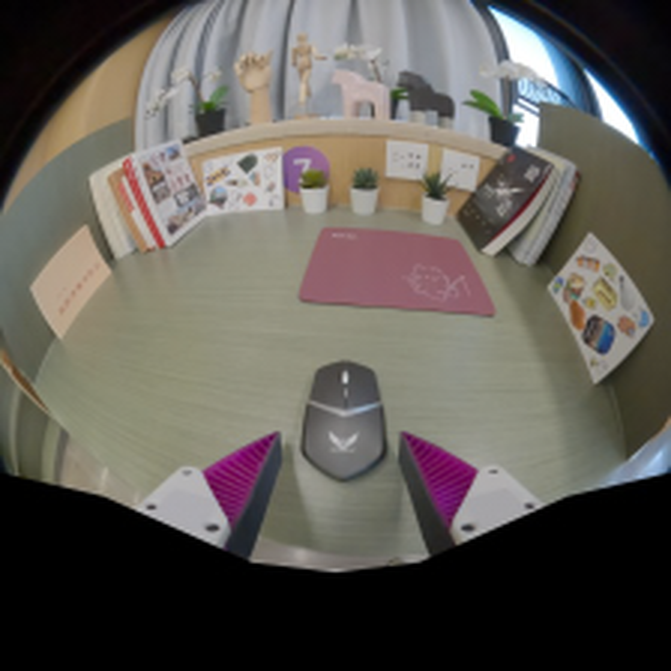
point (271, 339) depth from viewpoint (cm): 28.0
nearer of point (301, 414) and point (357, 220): point (301, 414)
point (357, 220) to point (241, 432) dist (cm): 43.6
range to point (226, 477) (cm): 9.8
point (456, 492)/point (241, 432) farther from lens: point (241, 432)
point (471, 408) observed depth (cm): 21.7
